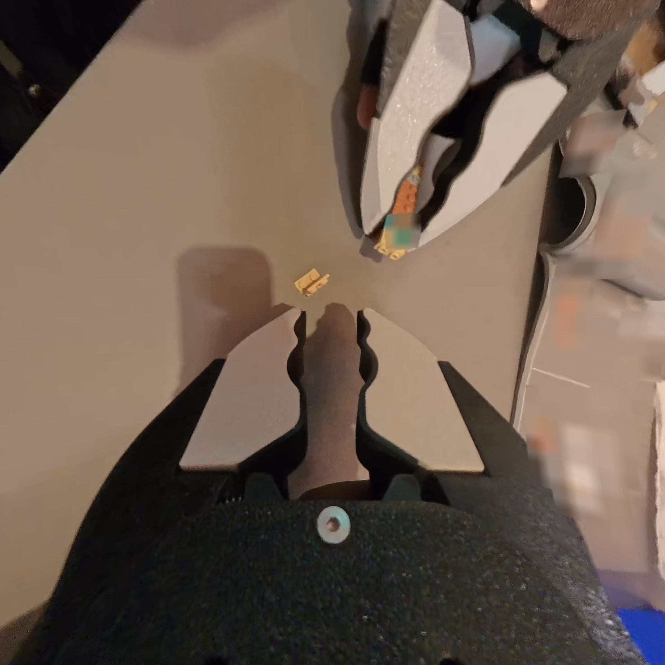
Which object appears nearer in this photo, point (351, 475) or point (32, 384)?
point (32, 384)

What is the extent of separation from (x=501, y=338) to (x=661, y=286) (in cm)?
15.0

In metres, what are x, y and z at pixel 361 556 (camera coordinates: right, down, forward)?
(0.005, 0.037, 0.046)

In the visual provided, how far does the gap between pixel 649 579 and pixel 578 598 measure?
1.148ft

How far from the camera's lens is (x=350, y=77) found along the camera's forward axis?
0.607ft

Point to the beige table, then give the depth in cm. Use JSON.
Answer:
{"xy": [144, 215], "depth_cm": 14.5}

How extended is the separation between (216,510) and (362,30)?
27.9 cm

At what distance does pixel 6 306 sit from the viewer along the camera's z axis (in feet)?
0.414

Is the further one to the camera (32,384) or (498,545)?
(32,384)

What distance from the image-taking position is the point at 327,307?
0.171 m

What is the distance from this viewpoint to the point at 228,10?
16.4 cm

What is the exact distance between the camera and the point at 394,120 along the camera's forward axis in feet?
0.409

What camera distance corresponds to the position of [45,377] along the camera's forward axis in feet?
0.423

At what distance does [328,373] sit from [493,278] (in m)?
0.145

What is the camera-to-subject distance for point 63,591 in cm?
4.5

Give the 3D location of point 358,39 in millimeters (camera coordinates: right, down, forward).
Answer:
(18, -198, 188)

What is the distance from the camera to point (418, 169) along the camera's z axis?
0.561ft
